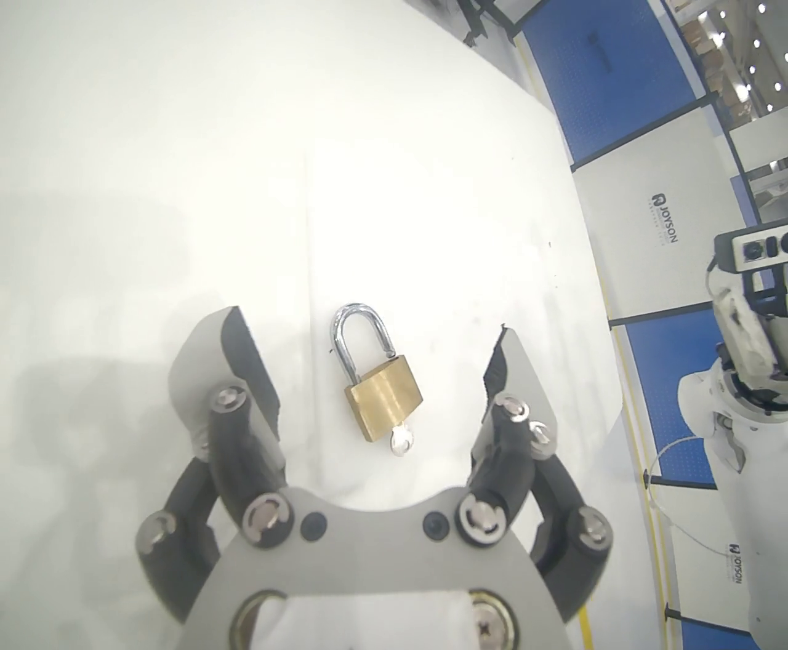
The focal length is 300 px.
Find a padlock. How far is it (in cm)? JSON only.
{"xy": [384, 396], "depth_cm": 17.1}
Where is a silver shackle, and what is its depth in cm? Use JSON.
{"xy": [357, 308], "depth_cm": 18.1}
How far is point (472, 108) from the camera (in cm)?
33.7
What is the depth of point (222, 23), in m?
0.158
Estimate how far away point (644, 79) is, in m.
1.992
